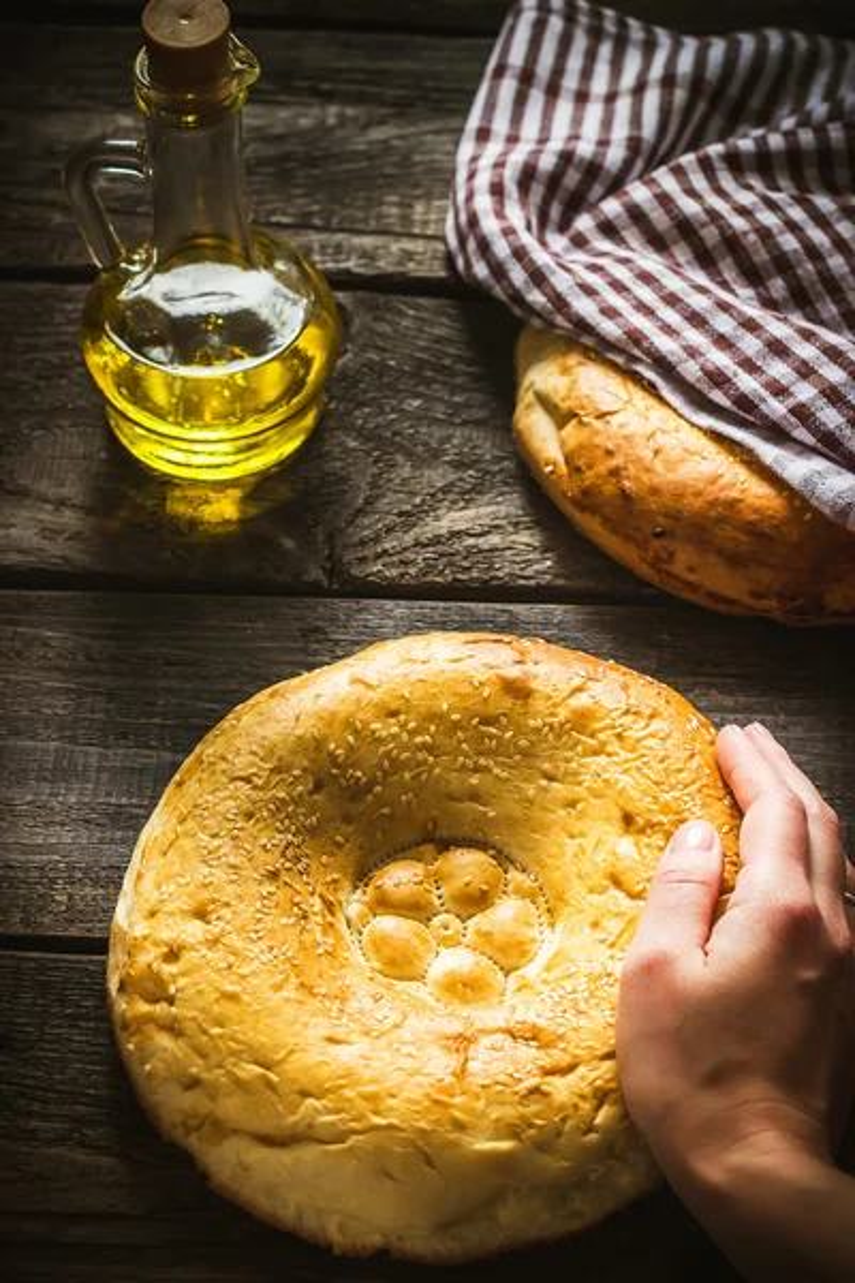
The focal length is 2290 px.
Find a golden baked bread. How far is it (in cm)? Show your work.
Pixel: (409, 941)
Endpoints: (281, 1224), (541, 642)
Size in pixels = √((541 - 281)² + (1224 - 642)²) = 637 px
Physical size ≈ 21.5 cm
Depth = focal length · physical size / size in pixels = 2290 · 21.5 / 637 = 77.3 cm
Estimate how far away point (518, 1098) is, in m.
0.732
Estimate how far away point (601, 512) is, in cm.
89.2
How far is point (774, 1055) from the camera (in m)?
0.728
